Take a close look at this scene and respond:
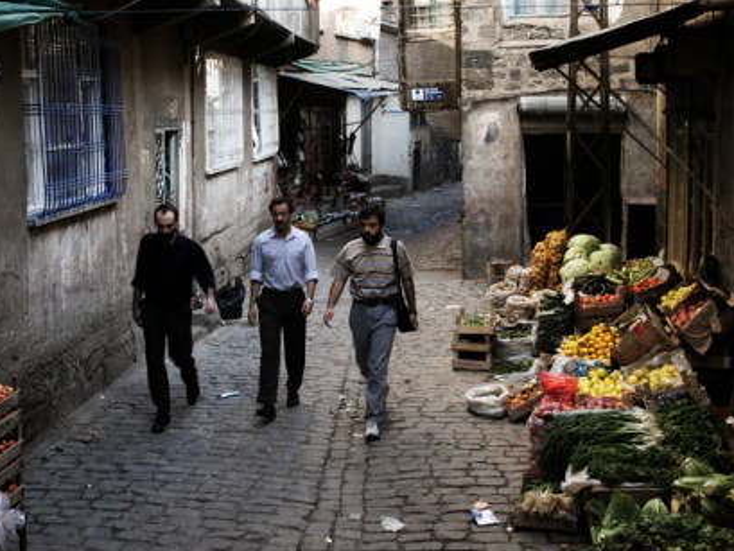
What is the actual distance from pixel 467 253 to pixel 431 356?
6.04 meters

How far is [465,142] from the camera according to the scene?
18.5m

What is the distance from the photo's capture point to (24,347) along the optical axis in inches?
359

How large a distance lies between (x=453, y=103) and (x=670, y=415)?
1280 centimetres

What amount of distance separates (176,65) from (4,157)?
603cm

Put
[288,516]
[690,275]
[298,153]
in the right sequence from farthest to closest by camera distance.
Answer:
[298,153], [690,275], [288,516]

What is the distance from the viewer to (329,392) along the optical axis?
37.4 feet

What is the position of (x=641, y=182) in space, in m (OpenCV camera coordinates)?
(4.40, -1.50, 18.25)

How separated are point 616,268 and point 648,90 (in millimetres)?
4796

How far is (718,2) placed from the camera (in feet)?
31.4

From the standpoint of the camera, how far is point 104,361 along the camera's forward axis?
1128cm

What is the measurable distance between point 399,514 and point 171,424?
9.67 feet

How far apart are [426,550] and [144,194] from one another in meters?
6.97

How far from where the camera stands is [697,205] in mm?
12411

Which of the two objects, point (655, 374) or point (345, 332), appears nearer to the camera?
point (655, 374)

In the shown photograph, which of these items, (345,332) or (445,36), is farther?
(445,36)

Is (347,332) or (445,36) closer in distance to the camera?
(347,332)

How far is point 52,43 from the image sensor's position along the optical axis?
10.0 meters

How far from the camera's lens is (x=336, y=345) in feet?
45.5

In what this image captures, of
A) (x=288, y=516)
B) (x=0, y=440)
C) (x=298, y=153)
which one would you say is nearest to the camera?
(x=0, y=440)

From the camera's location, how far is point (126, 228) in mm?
12095

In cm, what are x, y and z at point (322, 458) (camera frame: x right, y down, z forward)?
(-36, 149, 906)

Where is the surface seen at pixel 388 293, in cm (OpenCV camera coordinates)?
(18, 15, 963)
